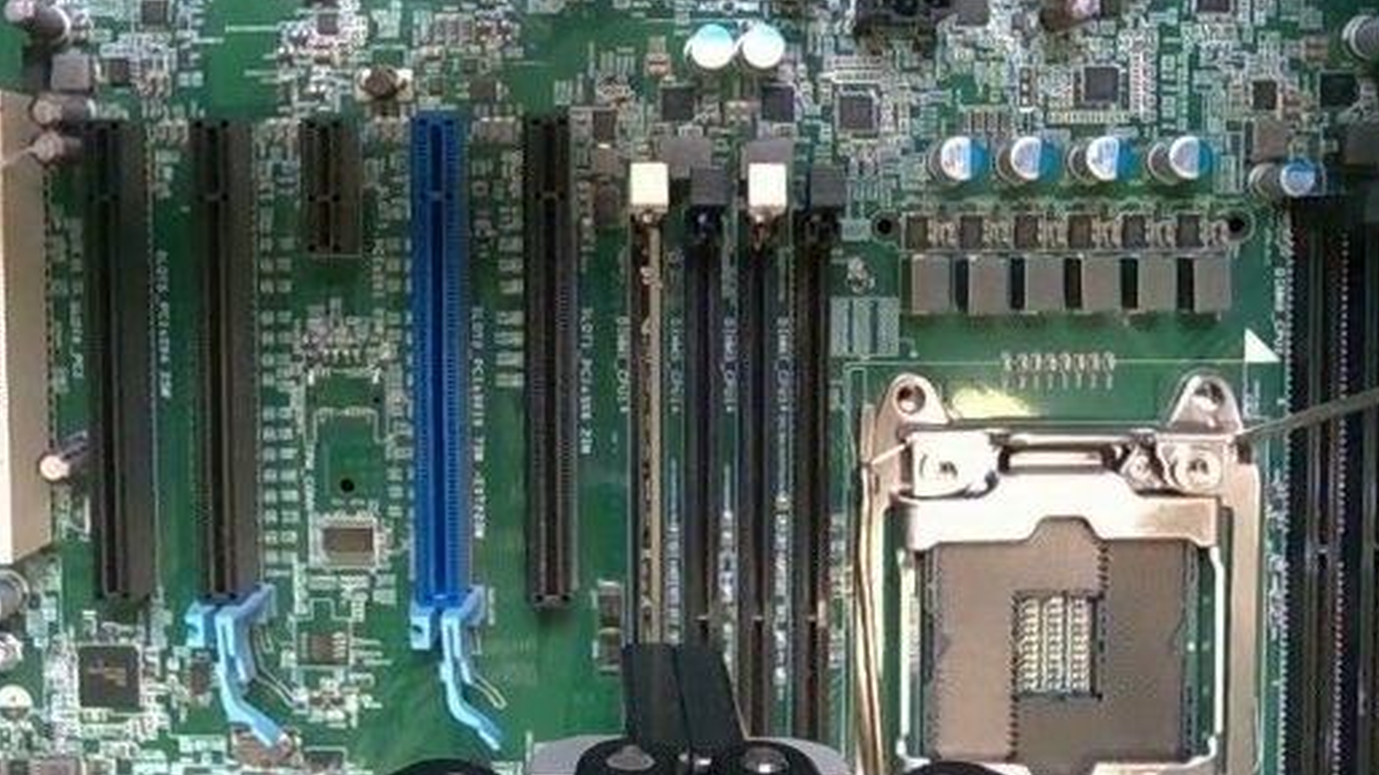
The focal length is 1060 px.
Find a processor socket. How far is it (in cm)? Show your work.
Location: (1077, 561)
Edges: (893, 618), (1258, 615)
Size in pixels = sqrt((1258 - 893)^2 + (618 - 615)^2) = 365 px
True size ≈ 7.0 cm
Depth = focal length * true size / size in pixels = 1060 * 7.0 / 365 = 20.3 cm
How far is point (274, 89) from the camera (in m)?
0.20
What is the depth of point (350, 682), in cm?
20.4
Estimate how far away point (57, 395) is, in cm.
20.2
